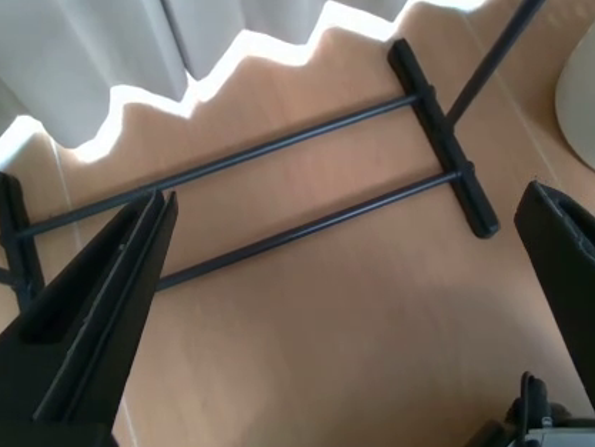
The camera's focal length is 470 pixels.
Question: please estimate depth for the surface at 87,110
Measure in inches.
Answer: 31.4 inches

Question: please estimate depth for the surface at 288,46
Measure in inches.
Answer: 35.2 inches

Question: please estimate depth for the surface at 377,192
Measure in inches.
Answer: 33.0 inches

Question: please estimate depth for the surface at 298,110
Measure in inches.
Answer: 34.8 inches

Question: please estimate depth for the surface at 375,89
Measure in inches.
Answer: 35.4 inches

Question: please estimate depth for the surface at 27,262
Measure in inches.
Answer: 30.9 inches

